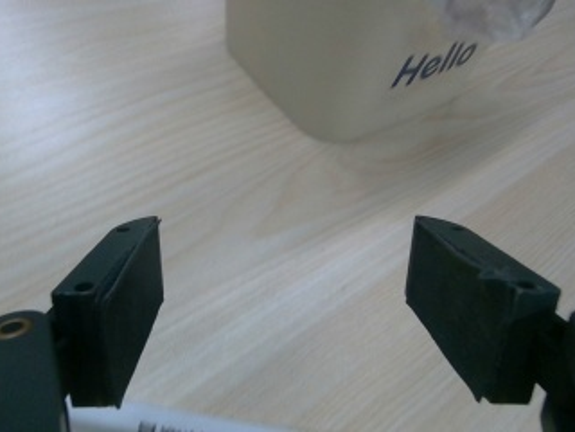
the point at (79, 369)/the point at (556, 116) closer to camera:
The point at (79, 369).
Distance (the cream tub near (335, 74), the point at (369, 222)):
8.2 cm.
